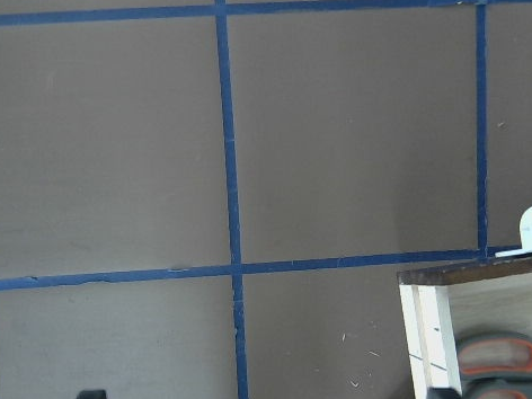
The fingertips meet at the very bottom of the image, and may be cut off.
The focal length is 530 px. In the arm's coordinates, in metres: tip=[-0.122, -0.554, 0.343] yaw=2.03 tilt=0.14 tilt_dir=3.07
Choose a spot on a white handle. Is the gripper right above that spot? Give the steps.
White handle: at (531, 236)
Spot straight below the gripper: (225, 275)
Gap right in the picture ≈ 0.204 m
Gap up in the picture ≈ 0.038 m
Picture right, in the arm's axes = (cos(yaw), sin(yaw)) = (cos(2.03), sin(2.03)) = (-0.443, 0.896)
Picture up, in the arm's axes = (-sin(yaw), cos(yaw)) = (-0.896, -0.443)
Move = gap right · picture right + gap up · picture up = 0.204 · (-0.443, 0.896) + 0.038 · (-0.896, -0.443) = (-0.124, 0.166) m
Goal = tip + move = (-0.122, -0.554) + (-0.124, 0.166) = (-0.246, -0.388) m
Distance to move = √((-0.124)² + 0.166²) = 0.207 m
Lined up (within 0.02 m)? 0.207 ≥ 0.02, so no
